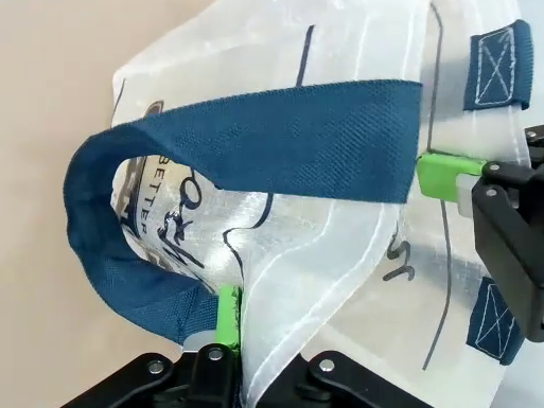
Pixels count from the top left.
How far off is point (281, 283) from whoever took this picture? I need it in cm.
The camera is 11 centimeters from point (281, 283).
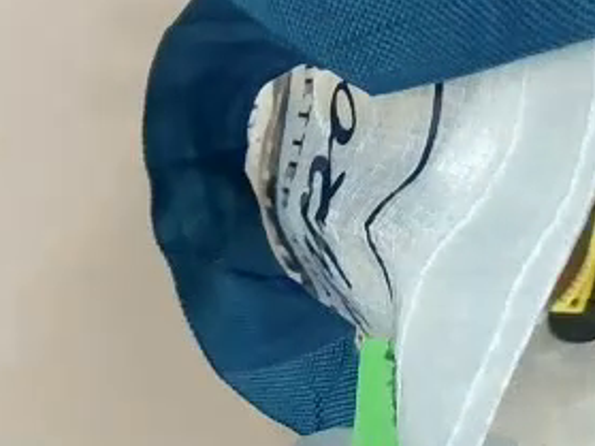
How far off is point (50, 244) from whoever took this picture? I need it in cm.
The camera is 39 centimeters from point (50, 244).
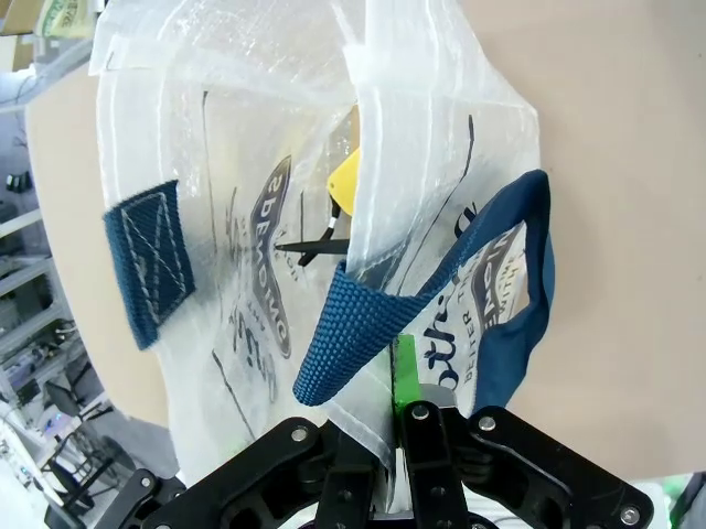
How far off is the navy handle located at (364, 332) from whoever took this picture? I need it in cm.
The camera is 9 centimeters from the navy handle located at (364, 332).
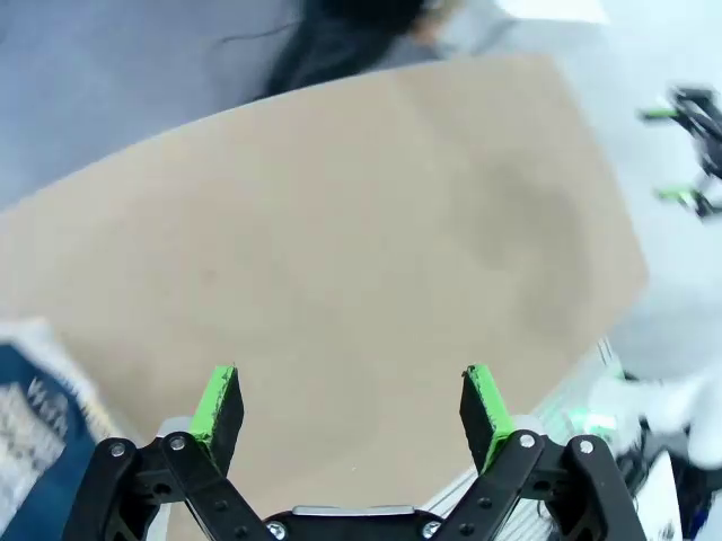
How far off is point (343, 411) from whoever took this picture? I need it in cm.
The camera is 48 centimeters from point (343, 411).
